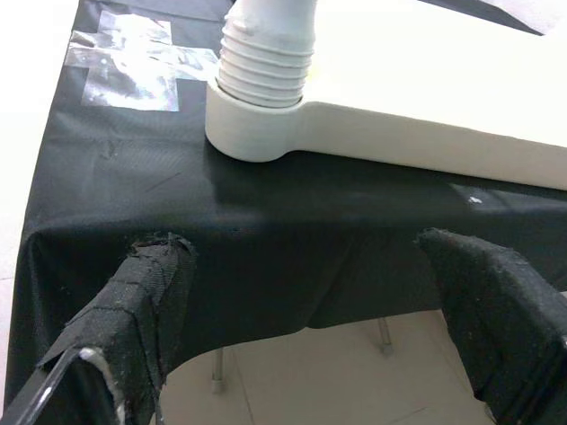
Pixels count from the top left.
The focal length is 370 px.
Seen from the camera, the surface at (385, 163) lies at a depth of 0.260 m.
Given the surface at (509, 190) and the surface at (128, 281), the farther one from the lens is the surface at (509, 190).
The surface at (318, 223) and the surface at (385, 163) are 0.088 m apart.
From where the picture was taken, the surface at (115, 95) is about 0.228 m away.
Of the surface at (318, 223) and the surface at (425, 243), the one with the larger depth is the surface at (318, 223).
